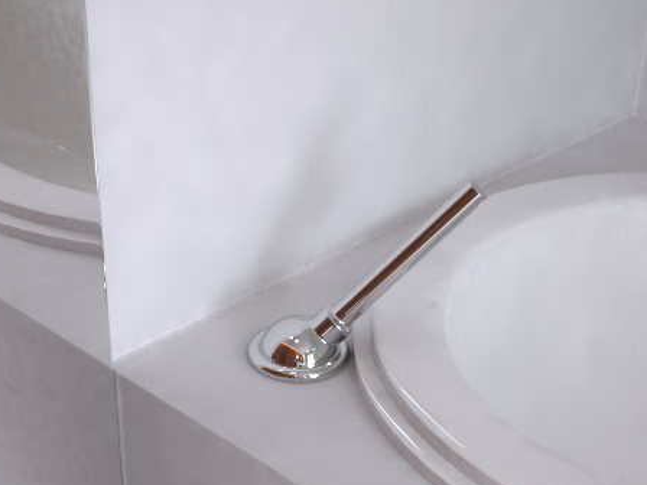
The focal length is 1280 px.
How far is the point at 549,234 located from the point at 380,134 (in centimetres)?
26

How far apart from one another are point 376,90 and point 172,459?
51 centimetres

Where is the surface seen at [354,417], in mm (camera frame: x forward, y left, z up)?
(1290, -31, -178)

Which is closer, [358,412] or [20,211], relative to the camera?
[20,211]

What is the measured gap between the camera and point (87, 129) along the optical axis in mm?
1215

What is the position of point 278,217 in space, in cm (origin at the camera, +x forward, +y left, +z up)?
(149, 5, 3)

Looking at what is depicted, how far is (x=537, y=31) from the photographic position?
1759 mm

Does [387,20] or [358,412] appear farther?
[387,20]

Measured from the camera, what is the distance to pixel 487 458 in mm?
1179

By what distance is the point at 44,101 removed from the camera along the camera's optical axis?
117 centimetres

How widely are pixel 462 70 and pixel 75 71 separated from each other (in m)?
0.63

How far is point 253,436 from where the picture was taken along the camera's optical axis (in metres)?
1.26

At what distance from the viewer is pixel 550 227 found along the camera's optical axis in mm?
1651

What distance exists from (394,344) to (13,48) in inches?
19.4

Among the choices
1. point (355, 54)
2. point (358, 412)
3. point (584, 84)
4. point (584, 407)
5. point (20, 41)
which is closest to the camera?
point (20, 41)

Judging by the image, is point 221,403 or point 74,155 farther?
point 221,403

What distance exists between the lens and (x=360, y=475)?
1.21 meters

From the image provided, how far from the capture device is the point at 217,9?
1315 millimetres

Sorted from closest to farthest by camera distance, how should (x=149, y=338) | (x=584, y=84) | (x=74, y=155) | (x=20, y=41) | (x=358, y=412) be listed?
1. (x=20, y=41)
2. (x=74, y=155)
3. (x=358, y=412)
4. (x=149, y=338)
5. (x=584, y=84)

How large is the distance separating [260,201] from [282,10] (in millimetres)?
214

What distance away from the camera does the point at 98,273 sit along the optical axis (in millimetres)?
1286

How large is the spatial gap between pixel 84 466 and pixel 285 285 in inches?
12.9

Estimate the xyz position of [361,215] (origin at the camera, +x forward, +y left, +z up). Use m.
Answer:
(1.61, -0.05, 0.03)
